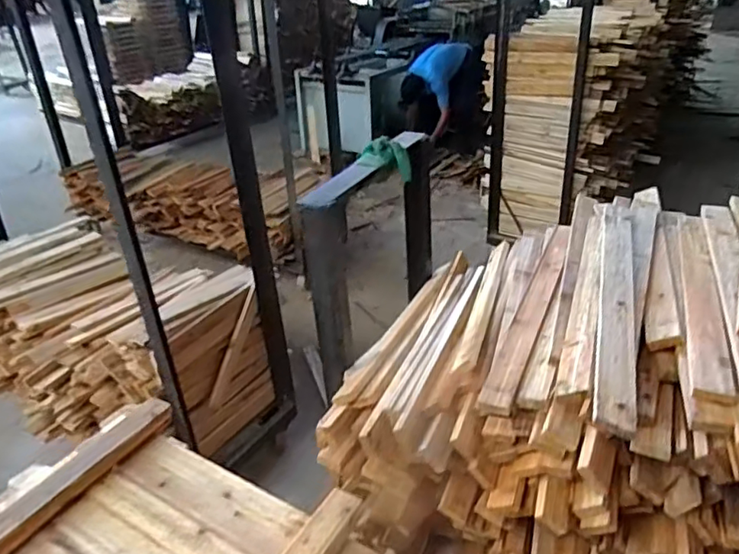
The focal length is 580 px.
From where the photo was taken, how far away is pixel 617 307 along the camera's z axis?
751 mm

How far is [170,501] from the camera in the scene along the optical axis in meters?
0.813

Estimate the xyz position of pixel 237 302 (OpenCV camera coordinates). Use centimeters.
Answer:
(-41.9, 8.1, 187.4)

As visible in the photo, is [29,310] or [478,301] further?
[29,310]

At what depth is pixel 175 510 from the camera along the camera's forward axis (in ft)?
2.626

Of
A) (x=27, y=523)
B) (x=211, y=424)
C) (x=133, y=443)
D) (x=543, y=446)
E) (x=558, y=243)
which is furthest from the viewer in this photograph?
(x=211, y=424)

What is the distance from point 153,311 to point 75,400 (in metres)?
0.525

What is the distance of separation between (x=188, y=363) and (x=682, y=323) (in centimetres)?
141.5

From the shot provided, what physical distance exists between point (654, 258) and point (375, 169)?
0.480 meters

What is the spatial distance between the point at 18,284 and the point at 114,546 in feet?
6.263

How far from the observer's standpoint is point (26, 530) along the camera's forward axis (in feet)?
2.528

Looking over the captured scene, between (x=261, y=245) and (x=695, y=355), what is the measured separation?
1.425 m

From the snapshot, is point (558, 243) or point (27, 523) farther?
point (558, 243)

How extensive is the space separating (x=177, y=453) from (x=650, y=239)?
81.7cm

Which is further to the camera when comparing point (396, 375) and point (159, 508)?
point (396, 375)

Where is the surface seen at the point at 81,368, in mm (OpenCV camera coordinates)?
(-901, 285, 1866)

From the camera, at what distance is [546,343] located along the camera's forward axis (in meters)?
0.822

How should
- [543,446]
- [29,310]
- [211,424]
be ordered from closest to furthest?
[543,446] → [211,424] → [29,310]

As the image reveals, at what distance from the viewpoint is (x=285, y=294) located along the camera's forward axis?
2.121m

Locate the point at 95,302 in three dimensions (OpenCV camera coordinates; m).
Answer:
(-0.990, 0.091, 2.143)

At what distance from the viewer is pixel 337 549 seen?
0.721 m

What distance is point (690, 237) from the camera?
93.3 cm

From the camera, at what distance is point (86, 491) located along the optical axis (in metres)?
0.837
